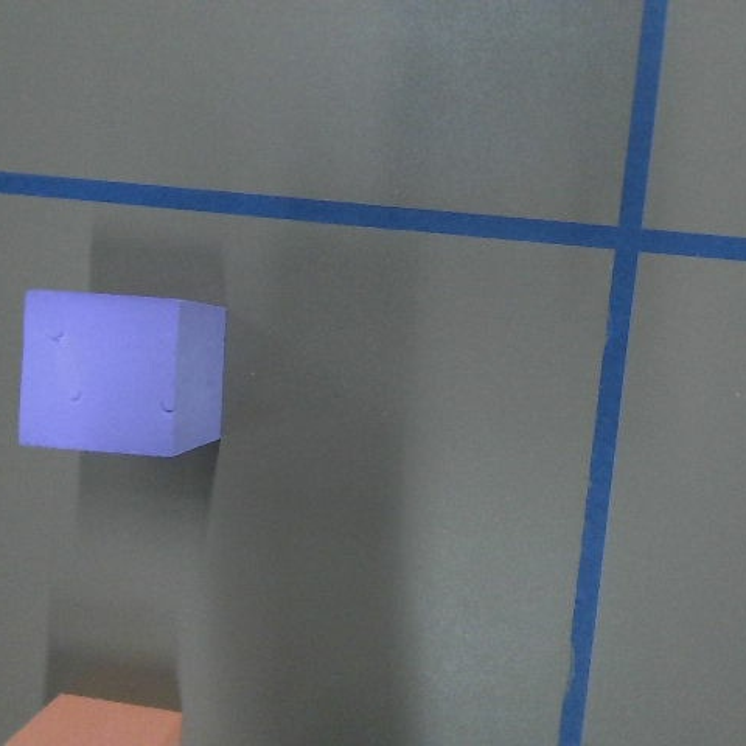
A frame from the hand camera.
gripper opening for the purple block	82 millimetres
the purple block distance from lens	268 millimetres
